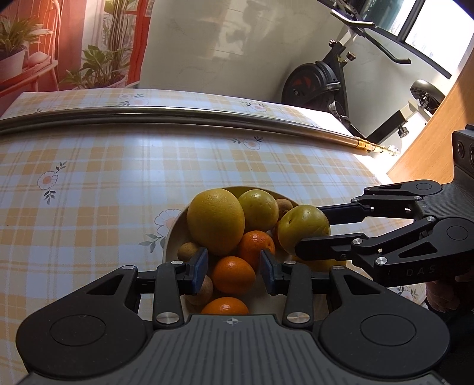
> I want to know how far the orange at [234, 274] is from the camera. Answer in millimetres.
161 mm.
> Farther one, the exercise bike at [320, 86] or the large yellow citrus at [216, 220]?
The exercise bike.
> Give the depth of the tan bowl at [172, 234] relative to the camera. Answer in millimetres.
192 mm.
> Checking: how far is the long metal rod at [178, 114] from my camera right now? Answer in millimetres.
330 mm.
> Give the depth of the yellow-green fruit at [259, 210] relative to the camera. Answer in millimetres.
223 mm.
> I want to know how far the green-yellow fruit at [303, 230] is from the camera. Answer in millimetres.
169 mm.
